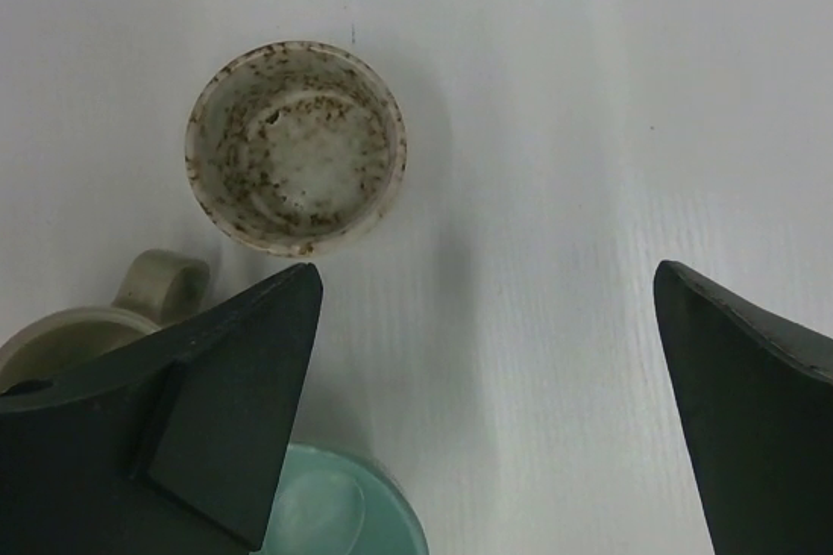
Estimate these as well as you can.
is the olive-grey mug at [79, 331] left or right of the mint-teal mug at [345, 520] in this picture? Left
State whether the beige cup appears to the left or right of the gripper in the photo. Left
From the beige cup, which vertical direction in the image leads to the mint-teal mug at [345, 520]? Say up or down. Down
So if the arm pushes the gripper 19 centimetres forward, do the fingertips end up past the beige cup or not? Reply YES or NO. YES
